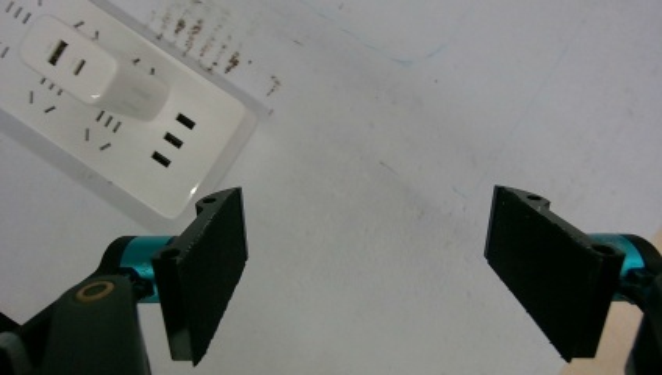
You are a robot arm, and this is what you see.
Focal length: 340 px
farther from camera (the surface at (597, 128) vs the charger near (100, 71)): The surface at (597, 128).
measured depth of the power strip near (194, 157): 20 centimeters.
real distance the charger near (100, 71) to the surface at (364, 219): 18 centimeters.
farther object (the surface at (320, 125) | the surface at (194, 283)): The surface at (320, 125).
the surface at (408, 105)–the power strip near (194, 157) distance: 14 centimeters.
